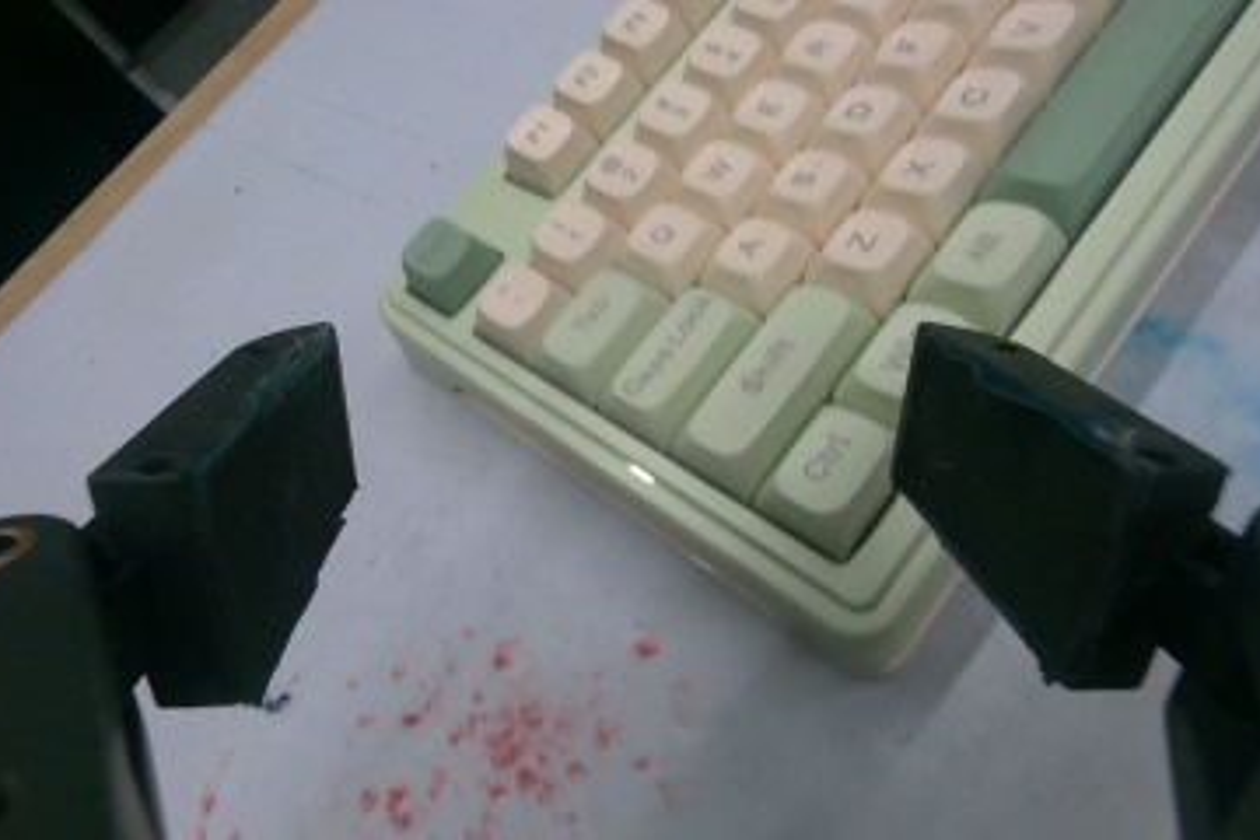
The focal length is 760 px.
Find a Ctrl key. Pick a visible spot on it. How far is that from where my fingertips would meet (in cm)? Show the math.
Where the fingertips would meet: at (618, 388), depth ≈ 10.8 cm
Ctrl key: at (827, 491), depth ≈ 12.0 cm
Ahead = object depth - fingertip depth = 12.0 - 10.8 = 1.2 cm
Right of the fingertips ≈ 3.4 cm
Down from the fingertips ≈ 1.6 cm
Straight-line distance = √(ahead² + right² + down²) = √(1.2² + 3.4² + 1.6²) = 3.9 cm
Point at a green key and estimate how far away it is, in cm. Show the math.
Location: (453, 260)
Edges: (421, 300), (466, 233)
Size in pixels = √((466 - 421)² + (300 - 233)²) = 81 px
Actual size ≈ 1.9 cm
Depth = focal length · actual size / size in pixels = 760 · 1.9 / 81 = 17.8 cm
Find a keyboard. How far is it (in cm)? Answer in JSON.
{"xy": [799, 176], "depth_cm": 15.2}
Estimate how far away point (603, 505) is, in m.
0.170
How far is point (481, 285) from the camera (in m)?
0.177
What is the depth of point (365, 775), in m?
0.161
